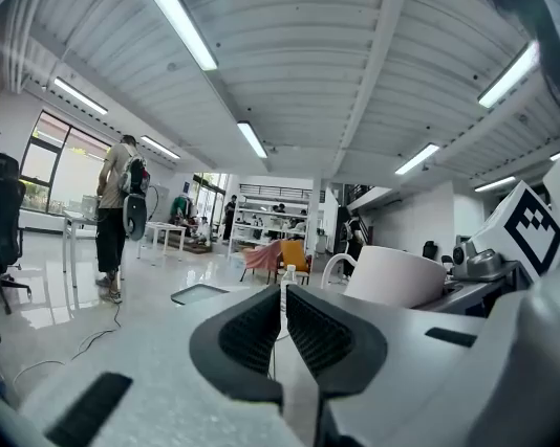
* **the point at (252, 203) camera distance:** 4.29m
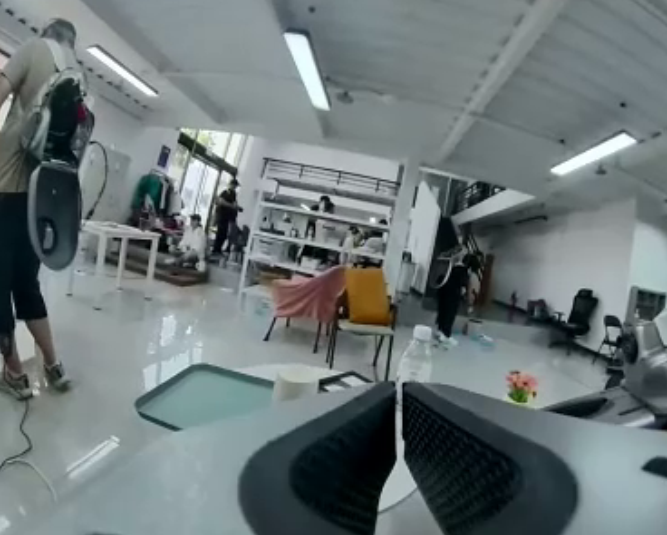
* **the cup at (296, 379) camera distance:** 0.48m
